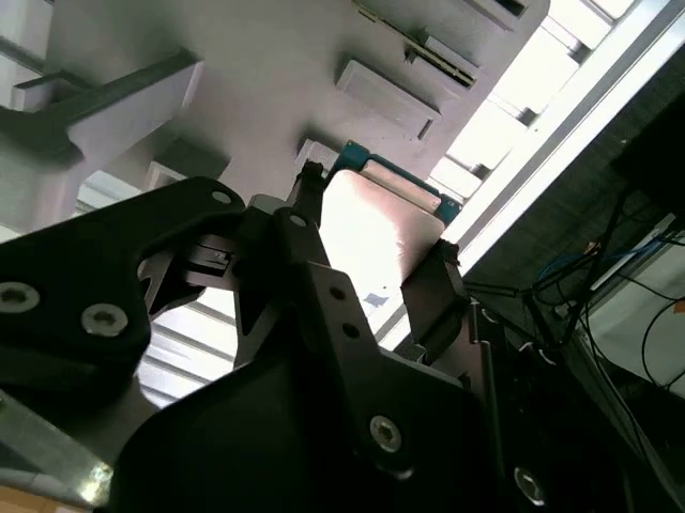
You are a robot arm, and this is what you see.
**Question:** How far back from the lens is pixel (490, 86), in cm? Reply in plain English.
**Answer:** The range from the camera to pixel (490, 86) is 22.7 cm.

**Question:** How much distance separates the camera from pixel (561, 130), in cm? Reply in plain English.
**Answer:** The camera is separated from pixel (561, 130) by 24.6 cm.

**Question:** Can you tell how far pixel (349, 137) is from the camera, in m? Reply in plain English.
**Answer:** In this image, the depth of pixel (349, 137) is roughly 0.246 m.

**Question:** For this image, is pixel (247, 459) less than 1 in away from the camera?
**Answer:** No.

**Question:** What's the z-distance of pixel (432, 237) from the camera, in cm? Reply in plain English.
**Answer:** The z-distance from the camera to pixel (432, 237) is 14.3 cm.

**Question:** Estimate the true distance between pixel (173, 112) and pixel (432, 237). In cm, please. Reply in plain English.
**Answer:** The Euclidean distance from pixel (173, 112) to pixel (432, 237) measures 16.5 cm.

